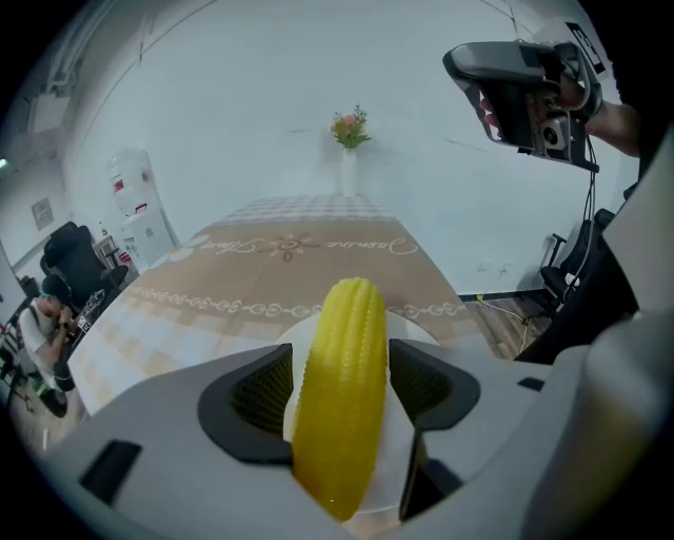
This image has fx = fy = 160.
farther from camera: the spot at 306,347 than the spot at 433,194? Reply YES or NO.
NO
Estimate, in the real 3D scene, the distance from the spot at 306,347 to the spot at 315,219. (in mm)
About 360 millimetres
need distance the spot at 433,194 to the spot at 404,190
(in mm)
About 154 millimetres
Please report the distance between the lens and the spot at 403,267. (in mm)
About 236 millimetres
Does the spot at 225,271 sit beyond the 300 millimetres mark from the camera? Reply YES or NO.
NO
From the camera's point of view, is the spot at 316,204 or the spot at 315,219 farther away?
The spot at 316,204
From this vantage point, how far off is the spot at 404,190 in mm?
About 706 millimetres
